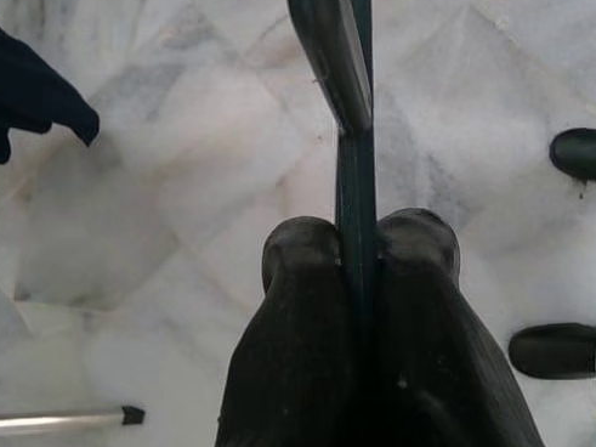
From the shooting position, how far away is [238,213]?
0.783 m

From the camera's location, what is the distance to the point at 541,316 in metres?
0.630

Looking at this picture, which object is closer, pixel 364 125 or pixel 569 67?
pixel 364 125

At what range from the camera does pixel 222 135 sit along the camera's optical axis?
31.73 inches

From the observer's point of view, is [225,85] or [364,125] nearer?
[364,125]

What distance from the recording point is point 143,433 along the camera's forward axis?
0.799 meters

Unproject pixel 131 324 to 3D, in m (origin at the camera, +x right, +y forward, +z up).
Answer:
(-0.271, 0.824, -0.167)

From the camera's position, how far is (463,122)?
0.687 metres

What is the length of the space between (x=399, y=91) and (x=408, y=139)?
0.074 meters

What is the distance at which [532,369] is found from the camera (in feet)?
2.005

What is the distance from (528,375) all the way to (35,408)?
79.1 centimetres

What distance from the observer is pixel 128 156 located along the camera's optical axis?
0.860 meters

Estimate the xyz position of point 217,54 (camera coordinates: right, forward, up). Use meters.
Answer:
(-0.133, 0.825, 0.284)

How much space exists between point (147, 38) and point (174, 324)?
0.499 m

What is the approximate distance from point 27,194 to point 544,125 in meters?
0.874

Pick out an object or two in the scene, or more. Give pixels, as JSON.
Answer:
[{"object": "dark hanger", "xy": [344, 60]}]

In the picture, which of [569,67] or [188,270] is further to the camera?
[188,270]

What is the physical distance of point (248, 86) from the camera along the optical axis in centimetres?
80.1
